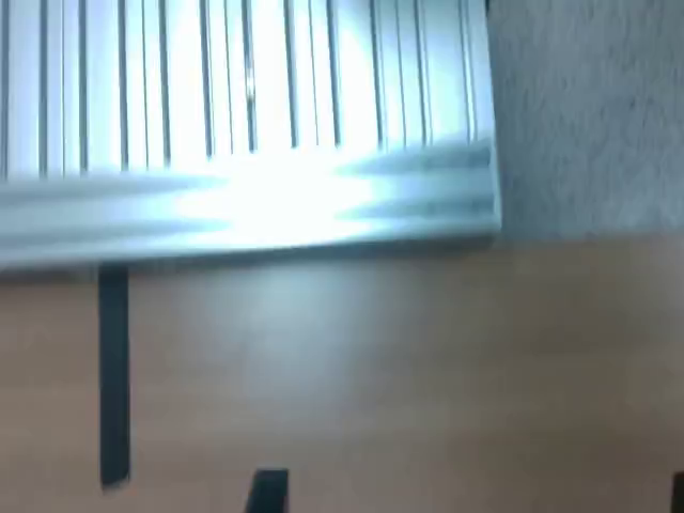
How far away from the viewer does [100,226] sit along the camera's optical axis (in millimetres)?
458

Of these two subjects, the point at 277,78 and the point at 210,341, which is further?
the point at 210,341

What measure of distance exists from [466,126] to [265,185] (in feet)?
0.47

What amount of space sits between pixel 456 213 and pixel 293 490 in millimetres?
233

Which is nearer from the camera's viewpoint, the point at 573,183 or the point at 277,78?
the point at 277,78

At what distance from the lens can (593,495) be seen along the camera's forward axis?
460 millimetres

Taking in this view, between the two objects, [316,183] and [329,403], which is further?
[329,403]

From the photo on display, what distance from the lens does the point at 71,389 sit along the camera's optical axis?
1.665 ft

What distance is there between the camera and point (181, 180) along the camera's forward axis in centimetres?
45.1

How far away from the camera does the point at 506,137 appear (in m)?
1.22

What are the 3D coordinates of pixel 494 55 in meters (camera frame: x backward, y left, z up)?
(-1.244, -0.290, 0.385)

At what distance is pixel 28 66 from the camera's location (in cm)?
48.0

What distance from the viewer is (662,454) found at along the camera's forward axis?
459 mm

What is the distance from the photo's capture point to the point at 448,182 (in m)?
0.44

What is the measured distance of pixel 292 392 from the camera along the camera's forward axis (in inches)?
19.23

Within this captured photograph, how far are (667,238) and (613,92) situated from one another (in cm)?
83.6

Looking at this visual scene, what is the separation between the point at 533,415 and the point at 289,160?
0.25 meters

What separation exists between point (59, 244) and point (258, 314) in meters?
0.15

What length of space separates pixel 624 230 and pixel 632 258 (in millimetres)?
768

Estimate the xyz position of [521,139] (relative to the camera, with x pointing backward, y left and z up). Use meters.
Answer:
(-1.220, -0.334, 0.221)

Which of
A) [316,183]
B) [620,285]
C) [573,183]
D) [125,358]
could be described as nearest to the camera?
[316,183]

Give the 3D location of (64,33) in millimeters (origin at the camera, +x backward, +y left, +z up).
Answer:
(-482, 201, 164)

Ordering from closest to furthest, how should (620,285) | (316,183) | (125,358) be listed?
(316,183)
(620,285)
(125,358)
